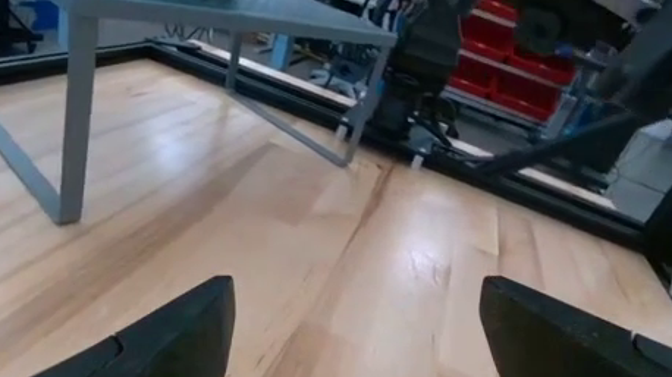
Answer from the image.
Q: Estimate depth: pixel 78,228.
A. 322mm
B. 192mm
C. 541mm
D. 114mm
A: A.
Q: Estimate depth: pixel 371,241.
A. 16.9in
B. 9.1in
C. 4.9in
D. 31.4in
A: A.
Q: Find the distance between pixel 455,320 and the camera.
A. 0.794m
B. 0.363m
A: B.
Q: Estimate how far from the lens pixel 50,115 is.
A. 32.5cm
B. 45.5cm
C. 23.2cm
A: B.
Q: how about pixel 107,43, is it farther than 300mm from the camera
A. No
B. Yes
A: B.
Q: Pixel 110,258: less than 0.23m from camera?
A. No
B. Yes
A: A.
